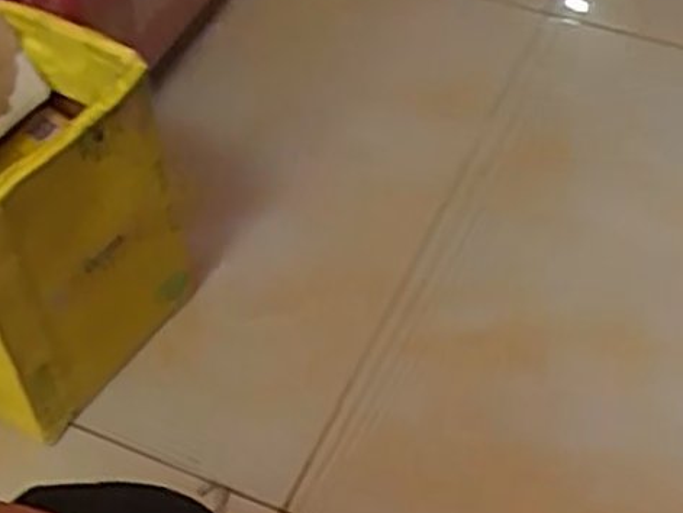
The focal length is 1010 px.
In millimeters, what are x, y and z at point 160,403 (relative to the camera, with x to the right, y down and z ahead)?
(-184, 150, 1025)

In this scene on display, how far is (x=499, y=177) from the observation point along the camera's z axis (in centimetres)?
126.0

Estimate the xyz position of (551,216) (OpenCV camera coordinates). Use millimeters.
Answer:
(253, -48, 1220)

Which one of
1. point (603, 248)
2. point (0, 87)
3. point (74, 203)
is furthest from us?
point (603, 248)

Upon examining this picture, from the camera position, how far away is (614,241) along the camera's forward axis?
1.191m

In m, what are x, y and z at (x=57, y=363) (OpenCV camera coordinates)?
(-0.255, 0.096, 0.907)

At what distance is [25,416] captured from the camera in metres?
0.922

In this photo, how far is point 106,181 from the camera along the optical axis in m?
0.871

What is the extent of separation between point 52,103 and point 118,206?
14.8 centimetres

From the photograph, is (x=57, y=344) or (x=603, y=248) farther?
(x=603, y=248)

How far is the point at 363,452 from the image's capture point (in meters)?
0.953

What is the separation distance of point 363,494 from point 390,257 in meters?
0.303

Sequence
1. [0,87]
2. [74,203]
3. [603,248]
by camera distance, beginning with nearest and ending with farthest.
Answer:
[74,203] < [0,87] < [603,248]

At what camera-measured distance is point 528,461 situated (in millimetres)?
900

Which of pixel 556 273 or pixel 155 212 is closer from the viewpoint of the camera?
pixel 155 212

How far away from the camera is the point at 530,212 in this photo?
1221mm

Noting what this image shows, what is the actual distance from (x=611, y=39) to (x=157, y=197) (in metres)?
0.725

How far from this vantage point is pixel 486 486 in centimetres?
89.8

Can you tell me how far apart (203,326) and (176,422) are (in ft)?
0.343

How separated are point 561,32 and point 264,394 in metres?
0.667

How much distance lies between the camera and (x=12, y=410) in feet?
3.022

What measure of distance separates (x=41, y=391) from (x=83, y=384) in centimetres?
5.0

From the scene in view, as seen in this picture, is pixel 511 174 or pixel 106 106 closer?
pixel 106 106
